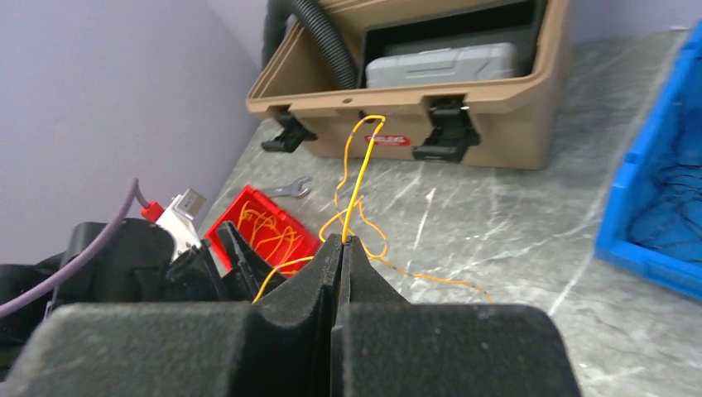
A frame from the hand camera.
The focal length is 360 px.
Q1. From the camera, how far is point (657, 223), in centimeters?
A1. Approximately 36.6 cm.

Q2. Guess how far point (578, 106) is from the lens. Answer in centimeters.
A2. I'd estimate 48.6 cm.

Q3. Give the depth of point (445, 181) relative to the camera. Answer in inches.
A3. It's about 20.8 in away.

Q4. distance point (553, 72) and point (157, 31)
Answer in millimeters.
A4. Around 733 mm.

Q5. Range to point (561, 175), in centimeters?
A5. Approximately 44.8 cm.

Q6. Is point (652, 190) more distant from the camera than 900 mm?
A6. No.

